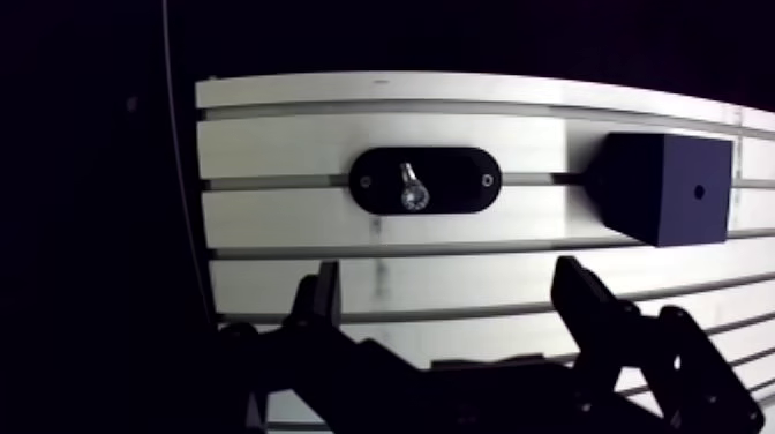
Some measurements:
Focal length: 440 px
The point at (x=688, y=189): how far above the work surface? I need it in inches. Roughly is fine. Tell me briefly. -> It's 3 inches up.
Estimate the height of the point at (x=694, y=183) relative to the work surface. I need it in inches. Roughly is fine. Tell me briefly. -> It's 3 inches up.
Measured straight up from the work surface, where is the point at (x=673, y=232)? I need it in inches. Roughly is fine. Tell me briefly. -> It's 3 inches up.
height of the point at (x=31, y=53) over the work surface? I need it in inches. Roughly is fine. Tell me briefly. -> Its height is 0 inches.
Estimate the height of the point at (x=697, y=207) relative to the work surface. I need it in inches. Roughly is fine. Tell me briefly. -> Its height is 3 inches.
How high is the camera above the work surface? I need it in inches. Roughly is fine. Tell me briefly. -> It's 12 inches up.
